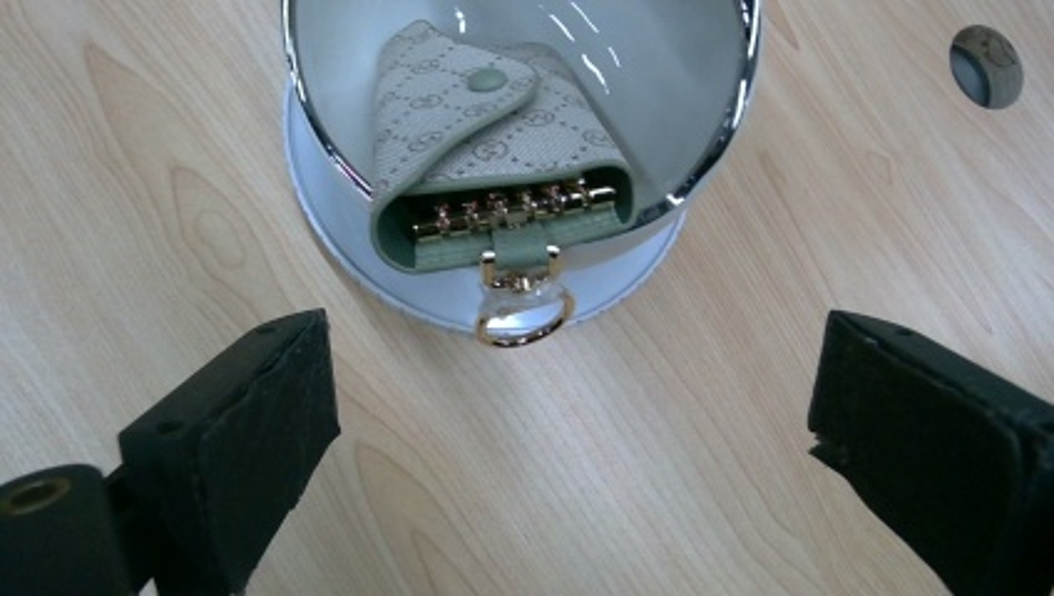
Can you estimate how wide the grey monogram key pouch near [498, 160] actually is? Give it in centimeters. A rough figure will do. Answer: 6 cm
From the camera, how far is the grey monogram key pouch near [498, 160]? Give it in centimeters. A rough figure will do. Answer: 13 cm
